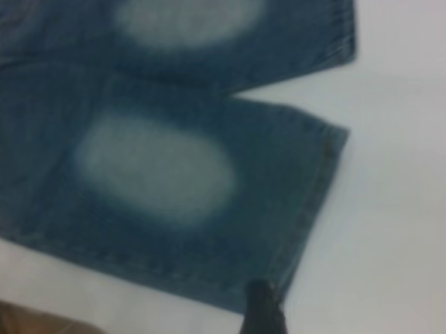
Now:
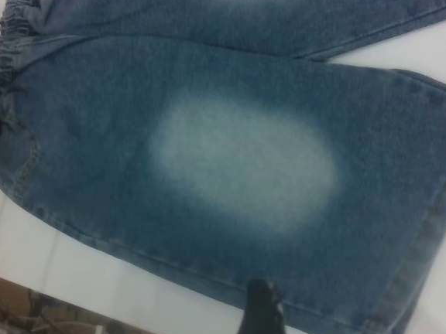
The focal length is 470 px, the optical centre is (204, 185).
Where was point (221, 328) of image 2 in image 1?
[133, 309]
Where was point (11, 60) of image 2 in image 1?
out of view
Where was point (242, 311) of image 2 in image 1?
[152, 292]
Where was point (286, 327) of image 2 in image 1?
[190, 303]
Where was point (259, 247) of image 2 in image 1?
[170, 237]
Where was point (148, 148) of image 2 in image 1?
[73, 157]
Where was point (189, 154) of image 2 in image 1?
[111, 162]
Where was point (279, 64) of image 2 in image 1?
[191, 95]
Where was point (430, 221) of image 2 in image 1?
[303, 214]
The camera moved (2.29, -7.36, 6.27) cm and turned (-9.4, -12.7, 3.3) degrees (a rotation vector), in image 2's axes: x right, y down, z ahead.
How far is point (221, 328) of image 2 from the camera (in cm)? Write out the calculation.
Same point in image 1: (133, 309)
Lens distortion: small
With the camera's turn undone = (133, 309) rotated by (9.4, 12.7, -3.3) degrees = (243, 229)
Parallax in y = 229 - 328 = -99 px
Pixels from centre = 229 - 185 = 44 px
Depth = (focal length × move down - pixels from centre × move ahead) / parallax = (470 × (-7.36) - 44 × 6.27) / (-99) = (-3459.2 - 275.88) / (-99) = -3735.08 / (-99) = 37.7 cm
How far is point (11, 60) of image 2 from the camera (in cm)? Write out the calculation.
Same point in image 1: out of view, so can't triangulate
Depth ≈ 54.9 cm
